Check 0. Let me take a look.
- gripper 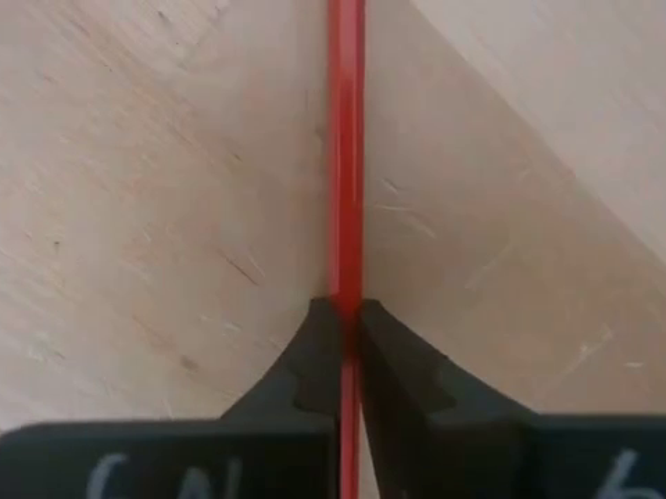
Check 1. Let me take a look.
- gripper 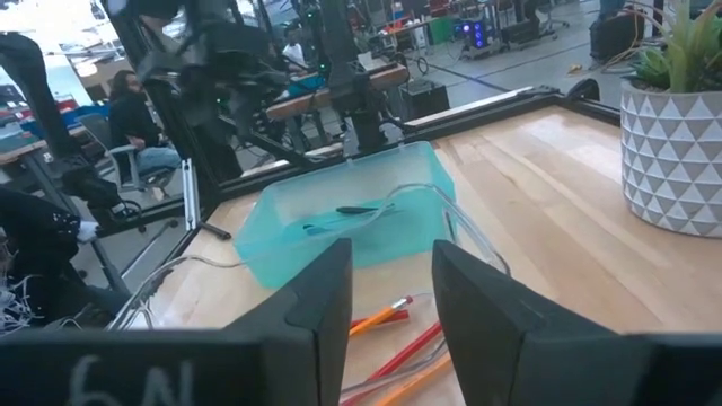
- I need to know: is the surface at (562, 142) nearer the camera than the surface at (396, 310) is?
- no
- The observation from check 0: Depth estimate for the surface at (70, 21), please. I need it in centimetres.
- approx. 8.2 centimetres
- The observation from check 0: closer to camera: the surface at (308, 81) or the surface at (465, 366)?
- the surface at (308, 81)
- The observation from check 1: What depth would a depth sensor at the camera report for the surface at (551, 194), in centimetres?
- approx. 43.9 centimetres
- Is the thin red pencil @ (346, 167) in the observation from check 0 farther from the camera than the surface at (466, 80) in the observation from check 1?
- no
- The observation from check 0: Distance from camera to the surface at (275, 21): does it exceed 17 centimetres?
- no
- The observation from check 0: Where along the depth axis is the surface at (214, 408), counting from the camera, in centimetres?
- approx. 10.5 centimetres
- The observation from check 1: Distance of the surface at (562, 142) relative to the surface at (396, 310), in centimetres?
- approx. 41.5 centimetres
